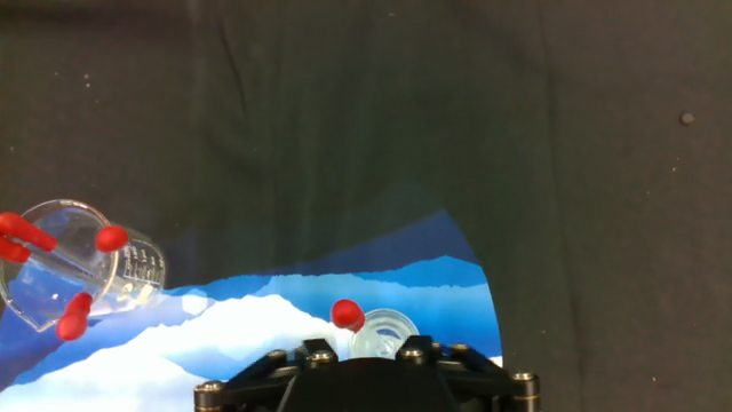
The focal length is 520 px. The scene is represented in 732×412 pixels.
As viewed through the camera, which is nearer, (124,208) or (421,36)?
(124,208)

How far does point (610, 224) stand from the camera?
0.388m

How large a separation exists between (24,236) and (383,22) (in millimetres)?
300

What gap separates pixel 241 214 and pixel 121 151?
0.110 m

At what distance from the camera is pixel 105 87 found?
0.419 m

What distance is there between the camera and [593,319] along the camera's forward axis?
14.71 inches

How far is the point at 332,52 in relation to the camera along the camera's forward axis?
42.2 cm

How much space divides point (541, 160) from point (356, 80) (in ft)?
0.522

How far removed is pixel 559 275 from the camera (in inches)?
15.00

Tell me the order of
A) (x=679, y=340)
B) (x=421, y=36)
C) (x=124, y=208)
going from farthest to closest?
(x=421, y=36)
(x=124, y=208)
(x=679, y=340)

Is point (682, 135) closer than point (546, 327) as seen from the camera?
No

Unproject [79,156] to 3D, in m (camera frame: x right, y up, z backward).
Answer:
(-0.229, 0.045, -0.408)

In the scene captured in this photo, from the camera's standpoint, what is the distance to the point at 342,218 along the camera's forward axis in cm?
39.3

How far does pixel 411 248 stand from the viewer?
38.8 centimetres

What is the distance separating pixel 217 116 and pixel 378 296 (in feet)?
0.627

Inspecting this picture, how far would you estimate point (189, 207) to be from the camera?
0.397m

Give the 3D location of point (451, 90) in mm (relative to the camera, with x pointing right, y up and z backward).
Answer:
(64, 97, -413)

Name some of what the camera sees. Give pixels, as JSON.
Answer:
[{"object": "bulb", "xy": [347, 313]}]
